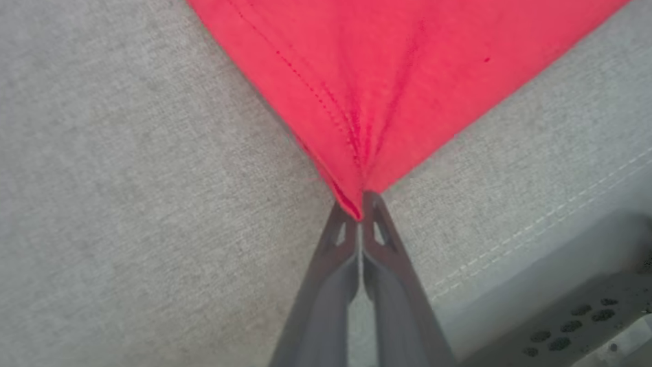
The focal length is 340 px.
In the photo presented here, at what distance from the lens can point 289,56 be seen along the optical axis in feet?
0.413

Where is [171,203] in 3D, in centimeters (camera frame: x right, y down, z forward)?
(-5.4, 0.7, 12.6)

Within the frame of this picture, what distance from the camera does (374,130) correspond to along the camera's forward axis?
0.123 meters

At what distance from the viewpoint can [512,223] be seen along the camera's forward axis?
0.130 metres

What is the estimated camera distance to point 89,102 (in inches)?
4.98

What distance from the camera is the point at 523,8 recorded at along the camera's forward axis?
0.127 meters

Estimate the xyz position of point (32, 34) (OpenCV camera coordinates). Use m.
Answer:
(-0.108, -0.055, 0.128)

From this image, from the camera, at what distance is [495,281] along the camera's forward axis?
0.130 m

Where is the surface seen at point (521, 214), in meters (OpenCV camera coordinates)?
(0.078, 0.013, 0.130)

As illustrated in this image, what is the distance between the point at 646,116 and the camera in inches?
5.20

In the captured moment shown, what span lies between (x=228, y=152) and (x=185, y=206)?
0.024 m

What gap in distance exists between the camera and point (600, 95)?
5.22 inches

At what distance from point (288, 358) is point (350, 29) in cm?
11.3

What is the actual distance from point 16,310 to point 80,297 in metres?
0.021

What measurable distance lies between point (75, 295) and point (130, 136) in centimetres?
5.6

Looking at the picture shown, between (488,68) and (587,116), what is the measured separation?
0.051 meters

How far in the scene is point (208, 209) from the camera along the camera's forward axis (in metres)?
0.126
